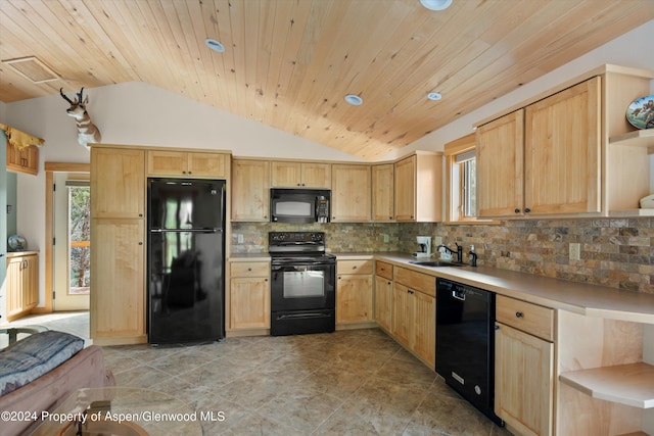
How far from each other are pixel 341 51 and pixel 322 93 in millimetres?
778

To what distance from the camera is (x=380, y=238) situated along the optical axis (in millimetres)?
4688

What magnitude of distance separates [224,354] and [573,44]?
3.76 metres

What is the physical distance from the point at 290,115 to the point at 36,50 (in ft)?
9.11

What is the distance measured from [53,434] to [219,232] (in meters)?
2.46

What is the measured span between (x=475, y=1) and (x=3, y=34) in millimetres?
4209

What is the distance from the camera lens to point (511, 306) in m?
1.93

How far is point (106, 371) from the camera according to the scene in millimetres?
1828

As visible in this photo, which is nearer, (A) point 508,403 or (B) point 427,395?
(A) point 508,403

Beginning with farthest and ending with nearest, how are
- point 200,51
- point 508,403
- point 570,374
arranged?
point 200,51
point 508,403
point 570,374

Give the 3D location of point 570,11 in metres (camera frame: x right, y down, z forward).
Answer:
(1.26, -1.07, 1.68)

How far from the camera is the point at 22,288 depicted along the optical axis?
14.2 feet

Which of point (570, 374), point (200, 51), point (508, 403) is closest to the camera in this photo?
point (570, 374)

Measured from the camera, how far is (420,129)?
3.65 metres

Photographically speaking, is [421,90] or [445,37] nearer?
[445,37]

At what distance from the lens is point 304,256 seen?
158 inches

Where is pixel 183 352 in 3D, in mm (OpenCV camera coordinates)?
(-1484, 1394, 3346)

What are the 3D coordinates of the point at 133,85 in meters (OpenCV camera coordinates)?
(-2.69, -1.85, 4.50)

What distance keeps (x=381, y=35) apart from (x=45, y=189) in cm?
504

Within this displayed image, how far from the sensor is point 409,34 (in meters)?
2.08

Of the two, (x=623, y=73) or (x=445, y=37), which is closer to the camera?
(x=623, y=73)

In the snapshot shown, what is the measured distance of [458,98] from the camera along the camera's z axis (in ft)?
9.24

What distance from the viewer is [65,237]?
475 centimetres
